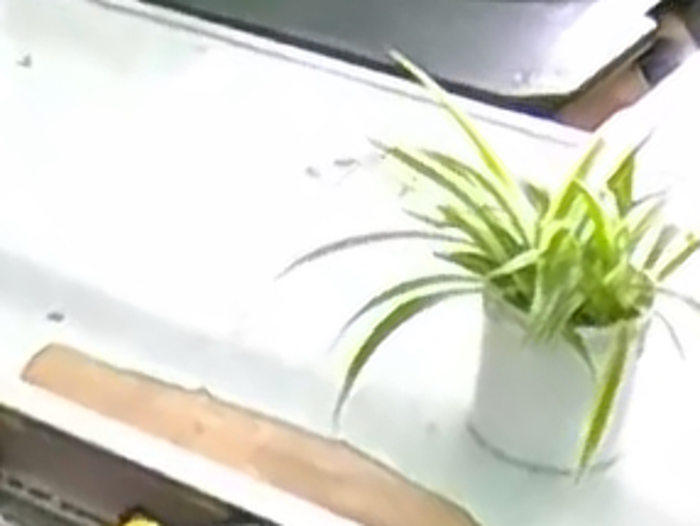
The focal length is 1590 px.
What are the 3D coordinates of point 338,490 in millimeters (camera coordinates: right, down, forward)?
(-6, 123, 863)

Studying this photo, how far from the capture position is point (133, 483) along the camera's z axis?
0.893 meters

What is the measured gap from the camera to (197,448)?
2.932 feet

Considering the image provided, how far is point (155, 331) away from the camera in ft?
3.341

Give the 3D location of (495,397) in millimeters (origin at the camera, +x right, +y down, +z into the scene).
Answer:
(80, 74, 874)

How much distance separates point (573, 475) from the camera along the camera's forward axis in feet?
2.821

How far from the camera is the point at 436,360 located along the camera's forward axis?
92.6cm

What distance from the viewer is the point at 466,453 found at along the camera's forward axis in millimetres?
908

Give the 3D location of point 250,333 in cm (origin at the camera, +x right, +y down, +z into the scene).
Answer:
(-5.8, 4.2, 93.8)

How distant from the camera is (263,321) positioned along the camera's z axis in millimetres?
931

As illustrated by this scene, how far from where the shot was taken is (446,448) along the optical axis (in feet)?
2.985

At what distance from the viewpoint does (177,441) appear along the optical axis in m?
0.902
